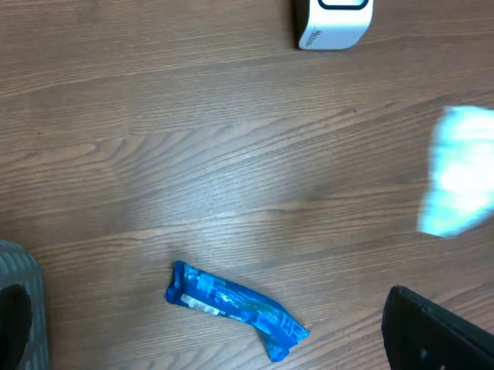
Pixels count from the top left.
Prompt: I need the approach-axis distance from the fingertips to the white printed label located at <195, 303>. (in metres) A rough figure will do.
Response: 0.23 meters

